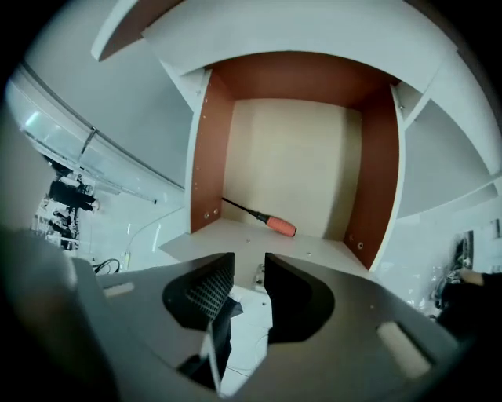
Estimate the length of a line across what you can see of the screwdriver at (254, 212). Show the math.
Physical size: about 15.4 cm
Opposite edges: (225, 198), (295, 233)
Size in the image = sqrt((295 - 225)^2 + (233 - 198)^2) = 78 px
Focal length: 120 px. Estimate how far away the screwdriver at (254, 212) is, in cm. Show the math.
Depth = focal length * physical size / size in the image = 120 * 15.4 / 78 = 23.7 cm
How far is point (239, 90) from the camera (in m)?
0.184
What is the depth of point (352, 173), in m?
0.171
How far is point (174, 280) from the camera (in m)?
0.045
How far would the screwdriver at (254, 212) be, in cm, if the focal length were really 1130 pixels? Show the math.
Depth = focal length * physical size / size in the image = 1130 * 15.4 / 78 = 223.1 cm
